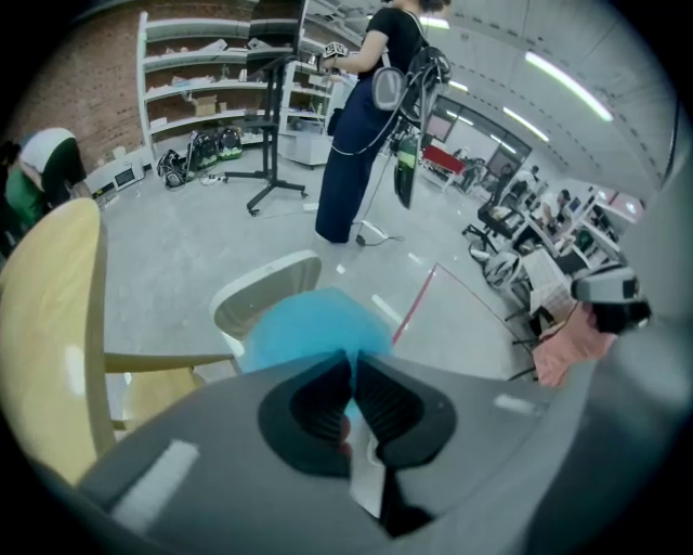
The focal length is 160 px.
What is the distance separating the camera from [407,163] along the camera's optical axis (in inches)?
26.13

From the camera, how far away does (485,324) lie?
107.4cm

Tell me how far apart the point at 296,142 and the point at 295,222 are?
1.458 m

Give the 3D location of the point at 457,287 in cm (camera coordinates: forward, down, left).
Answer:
(124.6, 15.9, -94.7)

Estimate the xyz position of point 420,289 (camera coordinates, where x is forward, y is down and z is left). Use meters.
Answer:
(1.109, 0.148, -0.526)

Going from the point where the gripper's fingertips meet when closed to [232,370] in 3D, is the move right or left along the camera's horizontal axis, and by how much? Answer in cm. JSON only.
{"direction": "left", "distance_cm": 49.9}

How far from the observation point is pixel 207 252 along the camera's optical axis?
0.830 meters

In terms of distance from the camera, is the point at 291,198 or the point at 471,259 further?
the point at 471,259

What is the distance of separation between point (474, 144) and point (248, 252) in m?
6.918

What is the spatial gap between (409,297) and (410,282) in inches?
5.42

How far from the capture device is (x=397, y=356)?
0.771m

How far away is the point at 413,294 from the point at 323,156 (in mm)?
2028

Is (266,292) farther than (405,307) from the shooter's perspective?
No

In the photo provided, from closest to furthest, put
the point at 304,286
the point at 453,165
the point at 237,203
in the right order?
the point at 304,286 < the point at 237,203 < the point at 453,165

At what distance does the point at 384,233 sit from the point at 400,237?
154 millimetres

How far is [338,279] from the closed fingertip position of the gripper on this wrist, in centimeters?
86.9

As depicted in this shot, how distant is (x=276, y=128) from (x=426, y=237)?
1653mm

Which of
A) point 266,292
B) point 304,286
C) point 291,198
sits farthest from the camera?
point 291,198

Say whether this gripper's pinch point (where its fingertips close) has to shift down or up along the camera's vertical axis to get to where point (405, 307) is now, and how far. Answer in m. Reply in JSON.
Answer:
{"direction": "down", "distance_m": 0.186}

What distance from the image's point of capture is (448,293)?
1.172 metres

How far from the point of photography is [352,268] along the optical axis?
106.1 centimetres

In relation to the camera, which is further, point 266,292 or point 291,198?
point 291,198

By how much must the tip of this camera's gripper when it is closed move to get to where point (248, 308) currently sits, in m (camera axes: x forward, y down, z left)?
(0.095, 0.001, 0.146)

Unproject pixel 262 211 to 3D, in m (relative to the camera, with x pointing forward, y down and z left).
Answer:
(1.169, -0.455, 0.671)

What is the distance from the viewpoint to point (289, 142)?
1828 millimetres

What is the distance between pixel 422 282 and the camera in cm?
116.5

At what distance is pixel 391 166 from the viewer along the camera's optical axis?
3179mm
